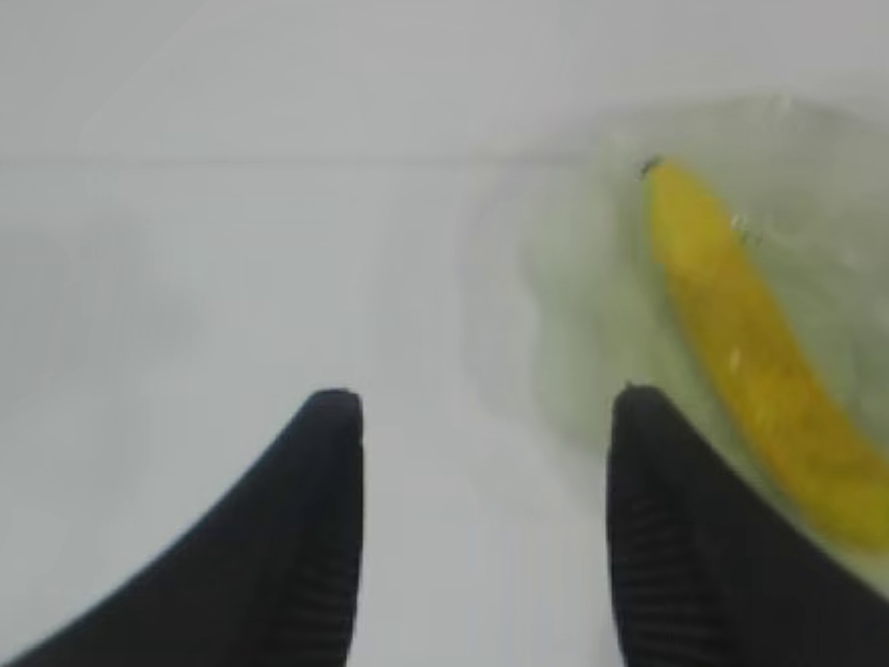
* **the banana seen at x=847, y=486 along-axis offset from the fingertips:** 20.7cm
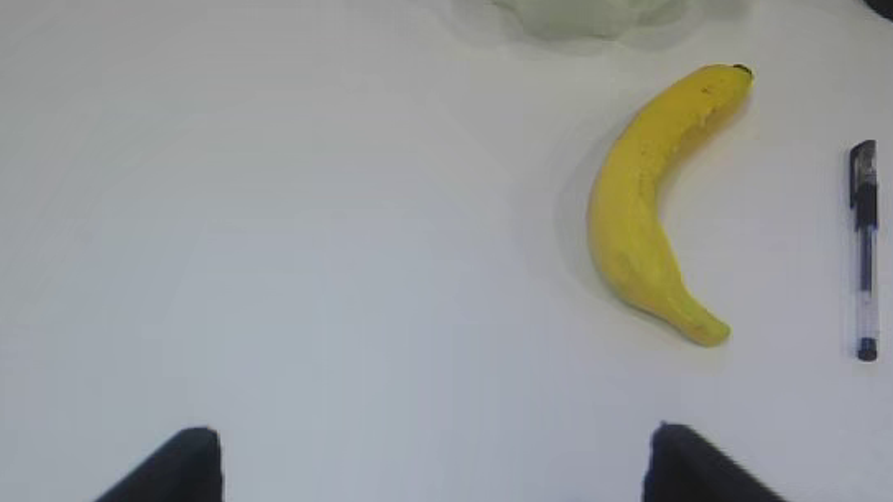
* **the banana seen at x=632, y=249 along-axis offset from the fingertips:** 27.4cm
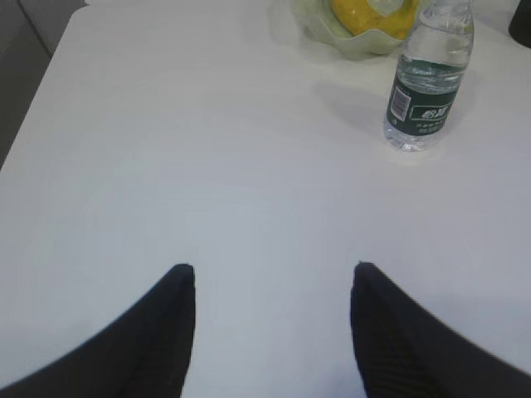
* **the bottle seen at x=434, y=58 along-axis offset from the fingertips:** 26.0cm
